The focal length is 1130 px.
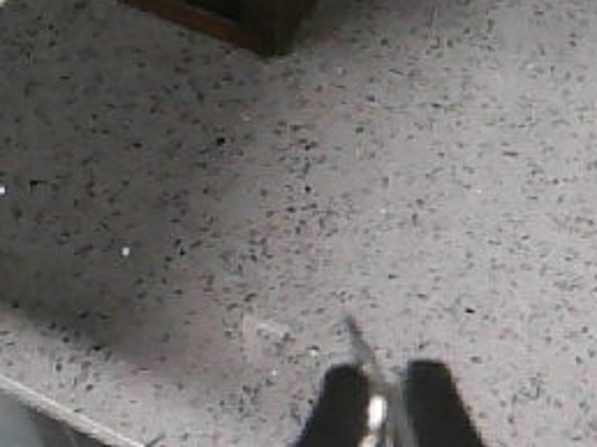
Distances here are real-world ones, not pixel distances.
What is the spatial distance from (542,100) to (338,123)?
0.065 meters

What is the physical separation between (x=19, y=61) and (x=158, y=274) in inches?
3.47

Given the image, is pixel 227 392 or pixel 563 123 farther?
pixel 563 123

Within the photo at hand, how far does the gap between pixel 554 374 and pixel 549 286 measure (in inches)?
1.04

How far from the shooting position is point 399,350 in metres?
0.309

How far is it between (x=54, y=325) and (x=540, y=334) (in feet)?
0.432

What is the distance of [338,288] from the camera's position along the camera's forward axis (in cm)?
31.8

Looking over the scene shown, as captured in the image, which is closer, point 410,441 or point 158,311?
point 410,441

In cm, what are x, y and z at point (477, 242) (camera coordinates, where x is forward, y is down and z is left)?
(32.5, 0.5, -5.2)

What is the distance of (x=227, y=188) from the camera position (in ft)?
1.097

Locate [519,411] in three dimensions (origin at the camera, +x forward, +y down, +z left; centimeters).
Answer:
(30.0, 4.9, -5.8)

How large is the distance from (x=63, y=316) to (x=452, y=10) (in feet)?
0.515

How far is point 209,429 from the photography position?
0.982 ft

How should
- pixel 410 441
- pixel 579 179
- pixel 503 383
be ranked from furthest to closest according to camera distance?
1. pixel 579 179
2. pixel 503 383
3. pixel 410 441

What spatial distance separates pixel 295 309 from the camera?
315mm

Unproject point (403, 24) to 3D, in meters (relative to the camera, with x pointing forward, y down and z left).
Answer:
(0.365, -0.065, -0.034)

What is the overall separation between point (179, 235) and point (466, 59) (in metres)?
0.108

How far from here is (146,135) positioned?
0.344 meters

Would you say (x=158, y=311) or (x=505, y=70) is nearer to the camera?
(x=158, y=311)

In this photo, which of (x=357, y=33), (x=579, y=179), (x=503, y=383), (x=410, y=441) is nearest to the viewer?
(x=410, y=441)

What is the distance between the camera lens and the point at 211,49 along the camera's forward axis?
0.359m

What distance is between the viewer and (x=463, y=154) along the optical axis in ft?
1.117

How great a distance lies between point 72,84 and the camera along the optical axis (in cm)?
35.4
